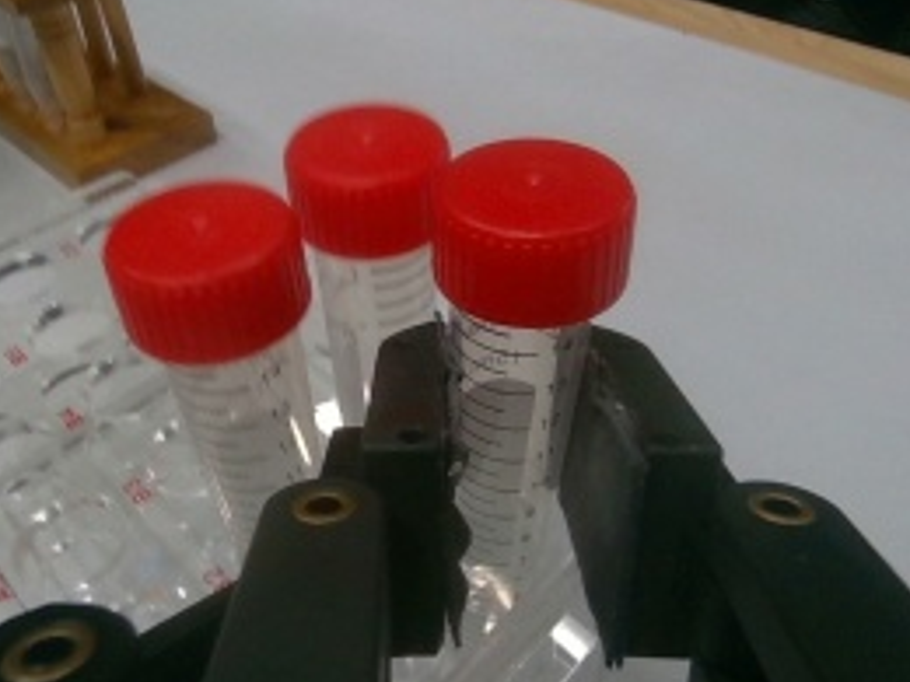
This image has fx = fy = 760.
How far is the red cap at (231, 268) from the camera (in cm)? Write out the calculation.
True size ≈ 2.0 cm
Endpoints: (113, 291), (302, 255)
Size in the image = √((302 − 113)² + (291 − 255)²) = 192 px
Depth = focal length × true size ÷ size in the image = 760 × 2.0 ÷ 192 = 7.9 cm
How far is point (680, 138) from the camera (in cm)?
33.9
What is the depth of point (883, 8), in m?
1.518
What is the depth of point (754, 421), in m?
0.222
